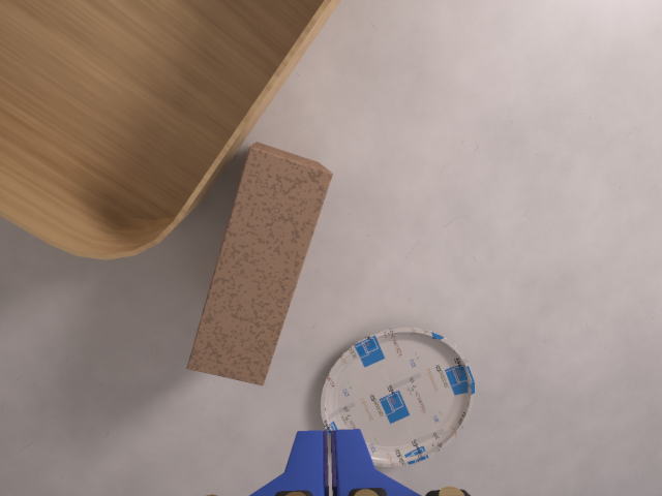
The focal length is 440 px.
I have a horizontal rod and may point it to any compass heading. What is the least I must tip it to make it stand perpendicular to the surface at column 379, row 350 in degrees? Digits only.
89

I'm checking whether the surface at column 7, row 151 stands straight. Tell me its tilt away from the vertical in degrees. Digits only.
0

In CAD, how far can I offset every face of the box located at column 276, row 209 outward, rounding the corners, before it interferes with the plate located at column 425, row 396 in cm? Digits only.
6.2

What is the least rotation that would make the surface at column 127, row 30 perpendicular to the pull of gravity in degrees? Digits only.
0

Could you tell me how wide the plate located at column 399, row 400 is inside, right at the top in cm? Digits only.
12.6

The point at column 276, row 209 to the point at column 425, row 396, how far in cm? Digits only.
23.4

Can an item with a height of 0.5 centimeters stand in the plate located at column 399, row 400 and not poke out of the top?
Yes

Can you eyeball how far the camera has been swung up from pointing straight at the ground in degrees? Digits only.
16

